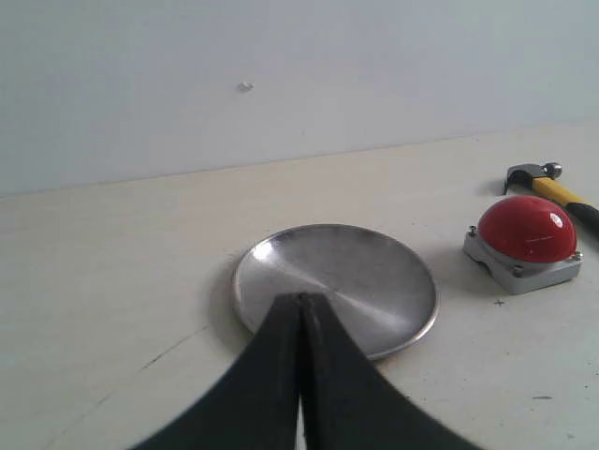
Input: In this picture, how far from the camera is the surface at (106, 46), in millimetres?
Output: Looks like 578 mm.
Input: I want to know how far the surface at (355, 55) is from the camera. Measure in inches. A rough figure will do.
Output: The depth is 27 in.
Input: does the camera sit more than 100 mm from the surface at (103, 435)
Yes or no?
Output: yes
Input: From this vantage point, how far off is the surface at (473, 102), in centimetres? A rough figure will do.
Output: It's about 78 cm away.
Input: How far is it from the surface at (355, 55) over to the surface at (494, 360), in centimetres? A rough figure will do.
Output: 46 cm
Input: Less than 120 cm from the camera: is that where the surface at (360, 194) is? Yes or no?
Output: yes
